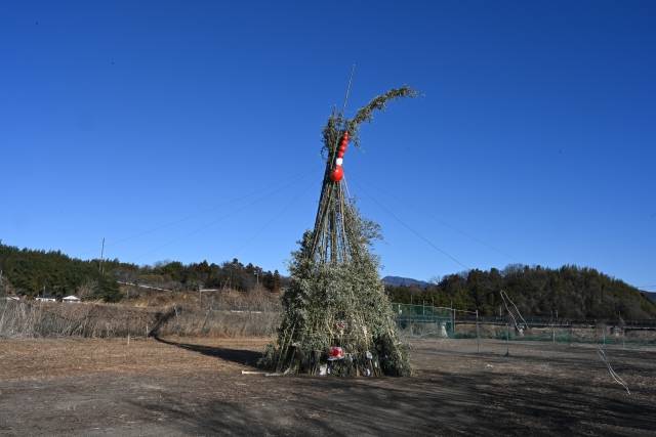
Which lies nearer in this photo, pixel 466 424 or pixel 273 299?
pixel 466 424

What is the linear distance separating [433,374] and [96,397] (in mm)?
8312

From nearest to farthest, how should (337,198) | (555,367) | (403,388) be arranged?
(403,388) → (337,198) → (555,367)

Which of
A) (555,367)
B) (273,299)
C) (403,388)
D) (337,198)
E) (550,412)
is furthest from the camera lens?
(273,299)

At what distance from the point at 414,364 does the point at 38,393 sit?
10.7 meters

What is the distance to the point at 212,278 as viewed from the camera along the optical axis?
6862cm

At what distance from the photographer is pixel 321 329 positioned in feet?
44.4

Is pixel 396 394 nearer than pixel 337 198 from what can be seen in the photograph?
Yes

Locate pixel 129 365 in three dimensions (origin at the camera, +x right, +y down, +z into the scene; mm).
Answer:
(-4849, 3609, 14711)

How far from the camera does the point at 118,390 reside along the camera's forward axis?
1048cm

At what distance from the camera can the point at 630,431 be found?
7.86 m

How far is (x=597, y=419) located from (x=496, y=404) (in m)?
1.66

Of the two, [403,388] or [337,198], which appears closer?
[403,388]

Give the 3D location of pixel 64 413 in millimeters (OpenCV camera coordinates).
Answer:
(-3598, 2669, 8203)

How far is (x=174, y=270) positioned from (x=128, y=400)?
69.0 meters

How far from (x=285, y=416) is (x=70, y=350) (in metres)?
12.9

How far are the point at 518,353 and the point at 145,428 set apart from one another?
70.4ft

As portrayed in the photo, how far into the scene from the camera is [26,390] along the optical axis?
10250 millimetres

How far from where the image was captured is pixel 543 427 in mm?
8055

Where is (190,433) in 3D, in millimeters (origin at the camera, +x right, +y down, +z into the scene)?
(-1646, 2570, 7184)

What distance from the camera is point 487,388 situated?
40.2 ft

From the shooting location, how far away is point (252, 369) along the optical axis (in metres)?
14.6

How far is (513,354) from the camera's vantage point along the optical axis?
24.9 m
